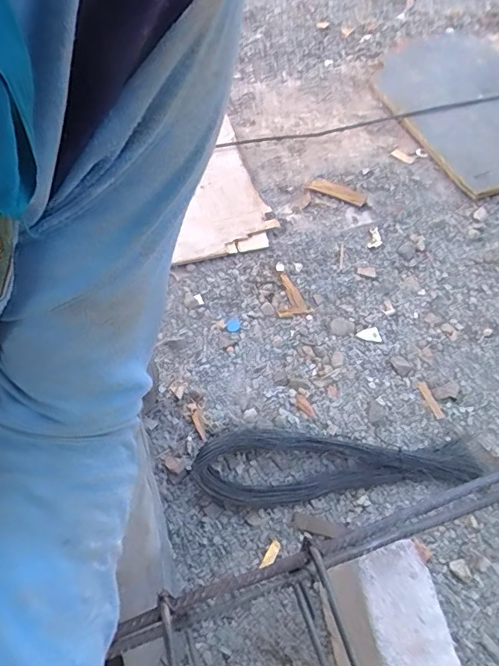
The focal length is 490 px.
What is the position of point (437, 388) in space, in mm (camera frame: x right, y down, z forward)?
(319, 94, 832)

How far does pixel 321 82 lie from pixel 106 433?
1.271 meters

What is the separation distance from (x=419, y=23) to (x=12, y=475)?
1892 millimetres

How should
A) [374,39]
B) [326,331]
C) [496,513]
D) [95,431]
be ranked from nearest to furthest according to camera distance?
1. [95,431]
2. [496,513]
3. [326,331]
4. [374,39]

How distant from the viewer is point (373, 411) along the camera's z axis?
80.1 cm

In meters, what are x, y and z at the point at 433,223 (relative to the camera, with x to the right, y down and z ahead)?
(0.393, -0.233, 1.045)

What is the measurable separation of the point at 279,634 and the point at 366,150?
102.1 centimetres

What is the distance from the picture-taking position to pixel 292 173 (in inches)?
43.56

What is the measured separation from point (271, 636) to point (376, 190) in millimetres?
899

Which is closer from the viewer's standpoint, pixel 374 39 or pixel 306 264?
pixel 306 264

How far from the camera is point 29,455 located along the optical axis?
261 millimetres

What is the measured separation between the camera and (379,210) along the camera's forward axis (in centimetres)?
104.7

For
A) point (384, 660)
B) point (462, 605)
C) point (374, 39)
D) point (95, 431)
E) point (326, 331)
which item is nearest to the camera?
point (95, 431)

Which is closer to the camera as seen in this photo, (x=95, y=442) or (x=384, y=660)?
(x=95, y=442)

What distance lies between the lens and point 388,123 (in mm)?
1257

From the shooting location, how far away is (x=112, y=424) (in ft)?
0.920

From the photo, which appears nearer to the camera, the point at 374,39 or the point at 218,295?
the point at 218,295

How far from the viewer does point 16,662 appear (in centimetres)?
22.6

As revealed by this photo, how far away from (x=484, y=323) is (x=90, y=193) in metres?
0.886

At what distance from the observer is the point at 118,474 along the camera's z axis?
0.285m

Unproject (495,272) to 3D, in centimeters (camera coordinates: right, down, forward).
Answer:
(49.1, -12.1, 97.7)

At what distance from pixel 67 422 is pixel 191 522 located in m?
0.497

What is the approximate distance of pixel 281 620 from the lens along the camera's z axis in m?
0.639
